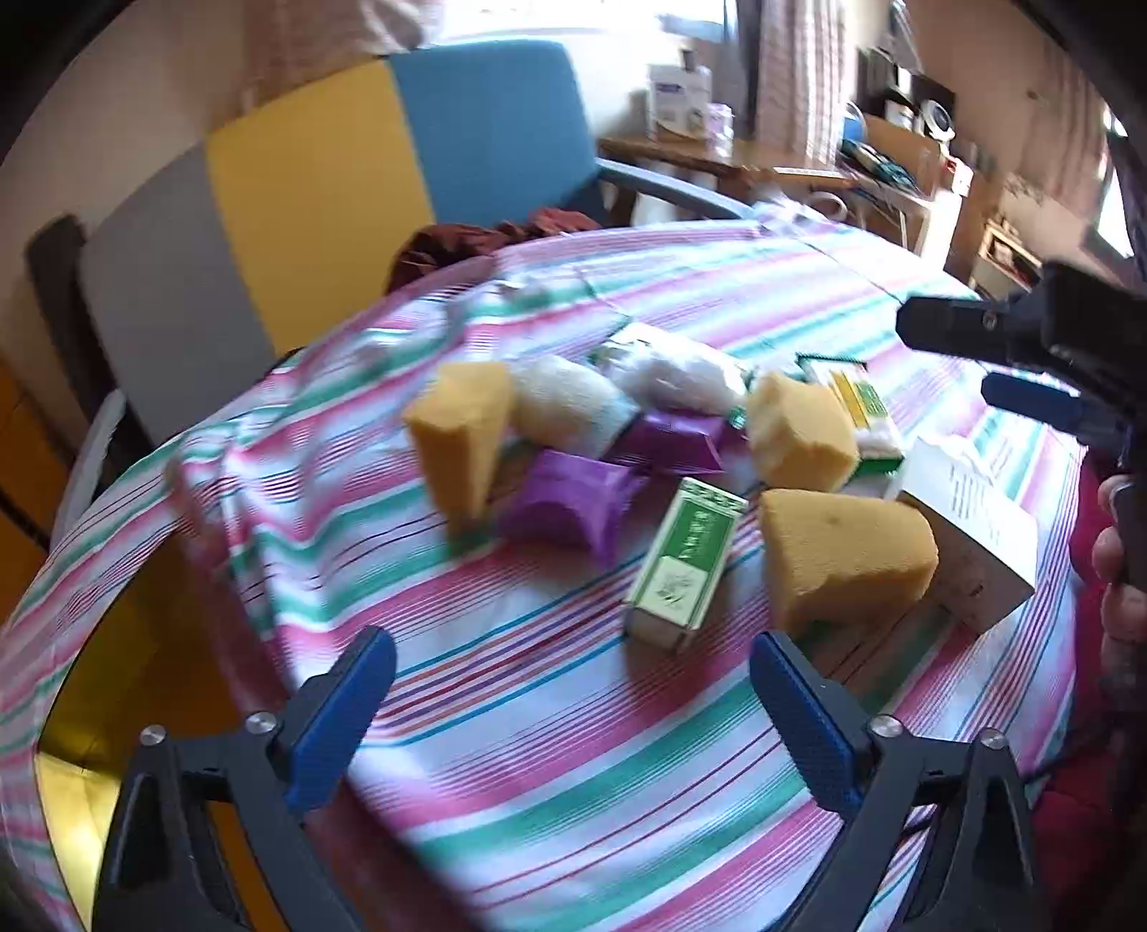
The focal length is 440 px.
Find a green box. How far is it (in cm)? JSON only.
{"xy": [681, 566], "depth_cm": 17.4}
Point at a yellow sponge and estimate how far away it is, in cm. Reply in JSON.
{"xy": [846, 560], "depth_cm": 14.6}
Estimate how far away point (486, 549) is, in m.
0.22
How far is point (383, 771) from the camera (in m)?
0.14
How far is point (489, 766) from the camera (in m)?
0.15
